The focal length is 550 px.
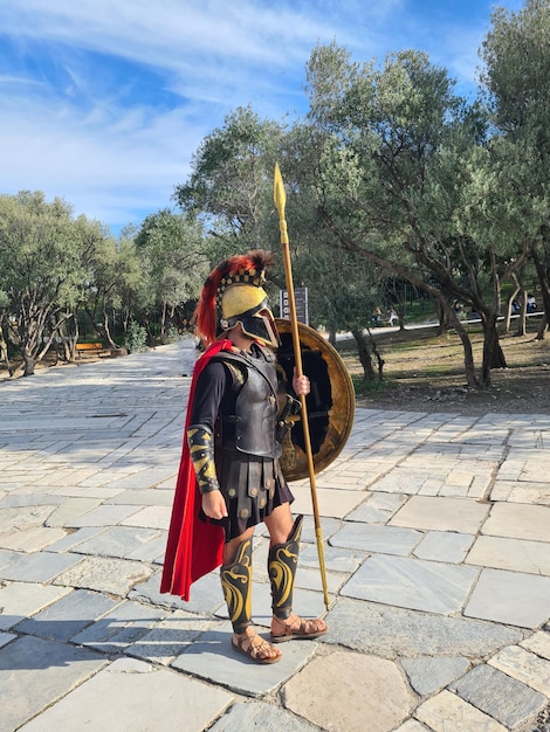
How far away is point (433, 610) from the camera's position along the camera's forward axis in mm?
2879

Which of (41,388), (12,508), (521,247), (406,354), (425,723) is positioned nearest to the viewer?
(425,723)

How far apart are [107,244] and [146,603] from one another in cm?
2685

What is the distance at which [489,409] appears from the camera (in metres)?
8.98

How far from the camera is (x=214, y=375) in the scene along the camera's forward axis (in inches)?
92.3

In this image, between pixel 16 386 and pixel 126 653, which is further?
pixel 16 386

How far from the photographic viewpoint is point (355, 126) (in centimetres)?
1009

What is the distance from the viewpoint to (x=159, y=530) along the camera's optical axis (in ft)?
13.8

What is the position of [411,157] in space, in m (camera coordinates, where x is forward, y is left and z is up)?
(10.16, -2.50, 3.83)

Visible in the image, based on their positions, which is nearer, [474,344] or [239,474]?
[239,474]

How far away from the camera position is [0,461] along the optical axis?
276 inches

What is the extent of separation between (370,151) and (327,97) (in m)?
1.76

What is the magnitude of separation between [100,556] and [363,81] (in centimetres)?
923

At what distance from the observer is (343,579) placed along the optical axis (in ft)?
10.7

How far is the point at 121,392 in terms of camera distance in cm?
1309

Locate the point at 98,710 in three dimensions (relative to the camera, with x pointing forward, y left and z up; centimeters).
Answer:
(222, 71, -138)

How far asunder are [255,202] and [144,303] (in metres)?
18.4

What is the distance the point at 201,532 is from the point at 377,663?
0.97 meters

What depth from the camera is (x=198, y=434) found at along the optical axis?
7.54 ft

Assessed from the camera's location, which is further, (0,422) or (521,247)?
(521,247)

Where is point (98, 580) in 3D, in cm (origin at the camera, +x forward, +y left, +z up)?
(340, 108, -132)

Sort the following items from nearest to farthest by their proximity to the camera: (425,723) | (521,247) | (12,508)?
(425,723)
(12,508)
(521,247)

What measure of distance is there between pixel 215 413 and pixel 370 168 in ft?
27.2
